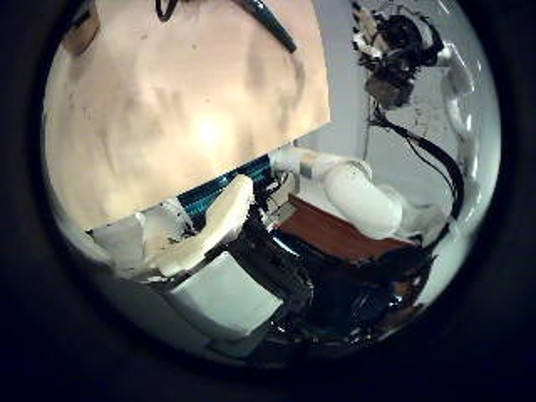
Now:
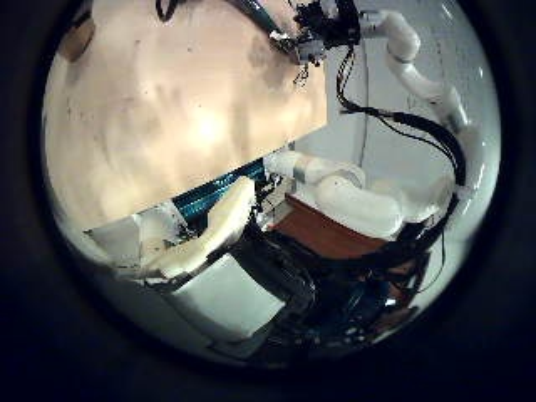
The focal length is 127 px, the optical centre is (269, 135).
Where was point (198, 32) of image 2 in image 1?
[203, 31]
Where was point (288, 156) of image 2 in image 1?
[294, 153]
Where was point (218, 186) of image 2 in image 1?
[223, 185]
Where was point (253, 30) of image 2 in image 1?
[257, 29]
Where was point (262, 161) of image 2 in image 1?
[268, 158]
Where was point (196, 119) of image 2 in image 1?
[203, 116]
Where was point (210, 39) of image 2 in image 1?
[215, 37]
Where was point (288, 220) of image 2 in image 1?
[293, 219]
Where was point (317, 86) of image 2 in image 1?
[319, 83]
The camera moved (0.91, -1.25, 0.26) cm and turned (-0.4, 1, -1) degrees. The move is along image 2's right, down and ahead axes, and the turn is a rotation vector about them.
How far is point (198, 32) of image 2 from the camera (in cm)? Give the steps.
In image 1: (203, 31)
Lens distortion: too large to triangulate
Depth by eye ≈ 20.9 cm
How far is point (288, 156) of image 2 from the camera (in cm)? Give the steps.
In image 1: (294, 153)
Lens distortion: small
Corrected for the turn = (294, 153) rotated by (0.4, -1, 1) degrees = (291, 152)
Disparity in y = 152 - 156 = -4 px, too small to triangulate
Depth by eye ≈ 42.2 cm
